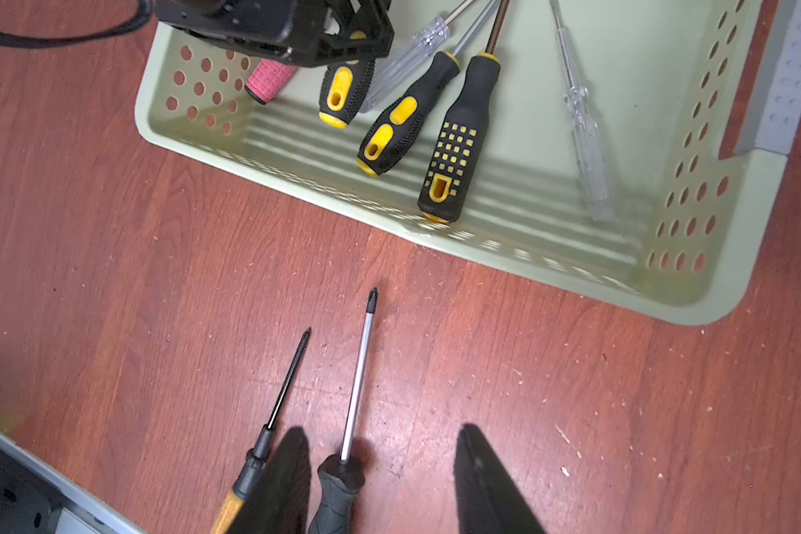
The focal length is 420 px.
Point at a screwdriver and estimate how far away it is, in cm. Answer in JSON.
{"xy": [465, 121], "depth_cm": 23.7}
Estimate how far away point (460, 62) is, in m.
0.266
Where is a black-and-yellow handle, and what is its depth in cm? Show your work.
Pixel: (395, 129)
Endpoints: (366, 171), (450, 54)
Span in the image = √((450 - 366)² + (171 - 54)²) = 144 px
Actual span ≈ 8.4 cm
Depth = focal length · actual span / span in the image = 420 · 8.4 / 144 = 24.5 cm
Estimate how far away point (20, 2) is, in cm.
39.4
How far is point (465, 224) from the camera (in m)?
0.256
